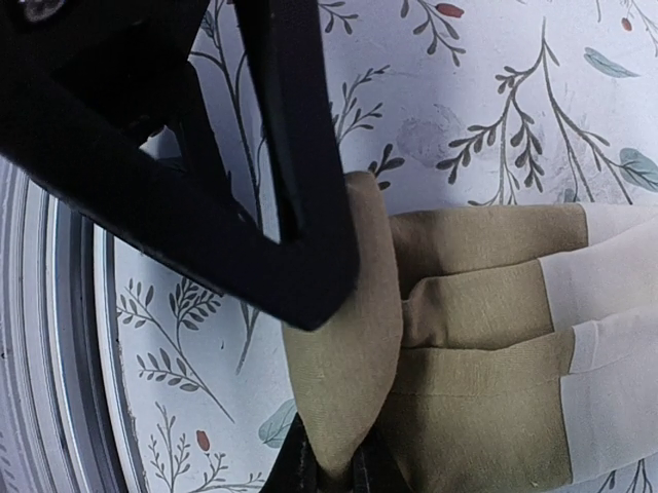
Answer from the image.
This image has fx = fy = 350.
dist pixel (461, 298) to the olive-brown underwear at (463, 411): 3.2 centimeters
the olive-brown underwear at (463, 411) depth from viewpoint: 8.5 centimeters
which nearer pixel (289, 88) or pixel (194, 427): pixel (289, 88)
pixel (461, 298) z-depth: 9.1 centimeters
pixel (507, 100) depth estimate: 10.2 centimeters
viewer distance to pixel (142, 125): 9.5 centimeters
